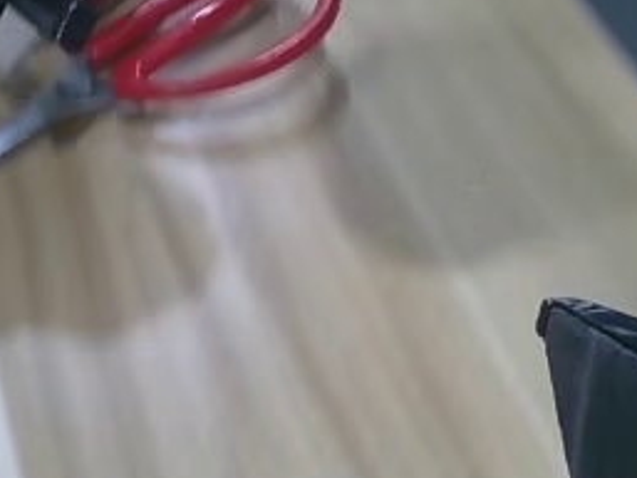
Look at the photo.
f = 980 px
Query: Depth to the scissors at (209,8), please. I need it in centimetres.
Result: 34.3 cm
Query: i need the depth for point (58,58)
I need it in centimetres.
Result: 34.2 cm
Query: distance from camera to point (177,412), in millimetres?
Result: 266 mm
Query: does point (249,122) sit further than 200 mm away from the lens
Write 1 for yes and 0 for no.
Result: 1
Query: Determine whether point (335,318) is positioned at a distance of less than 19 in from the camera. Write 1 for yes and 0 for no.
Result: 1
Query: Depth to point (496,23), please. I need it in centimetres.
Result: 37.7 cm
